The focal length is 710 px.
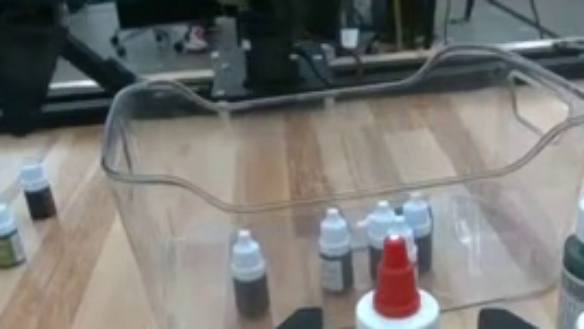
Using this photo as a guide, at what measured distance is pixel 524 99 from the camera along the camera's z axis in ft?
1.353

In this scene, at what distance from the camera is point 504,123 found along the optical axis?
1.411 feet

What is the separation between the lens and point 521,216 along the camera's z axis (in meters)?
0.356

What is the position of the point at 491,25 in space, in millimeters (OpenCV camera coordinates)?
(884, -612, 3114)

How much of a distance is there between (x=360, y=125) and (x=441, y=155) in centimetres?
5.8

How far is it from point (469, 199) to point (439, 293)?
0.058 metres

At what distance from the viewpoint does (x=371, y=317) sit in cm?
22.4

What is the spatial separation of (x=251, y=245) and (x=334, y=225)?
3.8 cm

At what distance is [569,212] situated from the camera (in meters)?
0.364

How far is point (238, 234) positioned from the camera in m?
0.318

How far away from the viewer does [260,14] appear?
0.650 meters

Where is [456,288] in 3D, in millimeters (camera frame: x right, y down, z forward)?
(88, 66, 368)

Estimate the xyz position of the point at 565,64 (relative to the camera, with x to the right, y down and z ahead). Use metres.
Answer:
(0.291, -0.106, 0.740)

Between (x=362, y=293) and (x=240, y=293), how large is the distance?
0.199ft

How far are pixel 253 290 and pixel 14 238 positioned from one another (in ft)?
0.704

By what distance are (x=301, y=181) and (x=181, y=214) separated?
0.120 metres

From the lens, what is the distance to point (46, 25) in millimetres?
499

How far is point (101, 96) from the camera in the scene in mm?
773
